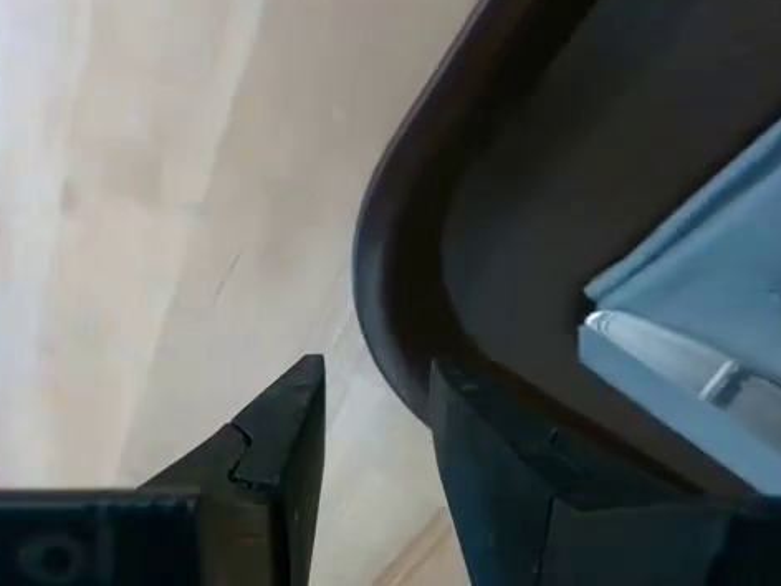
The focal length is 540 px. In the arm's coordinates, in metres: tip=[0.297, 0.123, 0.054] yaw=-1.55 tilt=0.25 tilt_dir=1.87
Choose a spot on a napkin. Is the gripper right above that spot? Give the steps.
Napkin: at (730, 321)
Going straight down, the gripper lands at: (415, 283)
Gap right in the picture ≈ 0.086 m
Gap up in the picture ≈ -0.005 m
Picture right, in the arm's axes = (cos(yaw), sin(yaw)) = (cos(-1.55), sin(-1.55)) = (0.021, -1.000)
Picture up, in the arm's axes = (-sin(yaw), cos(yaw)) = (1.000, 0.021)
Move = gap right * picture right + gap up * picture up = 0.086 * (0.021, -1.000) + (-0.005) * (1.000, 0.021) = (-0.003, -0.086) m
Target = tip + move = (0.297, 0.123) + (-0.003, -0.086) = (0.294, 0.037) m
Distance to move = sqrt((-0.003)^2 + (-0.086)^2) = 0.086 m
Lined up (within 0.02 m)? 0.086 >= 0.02, so no
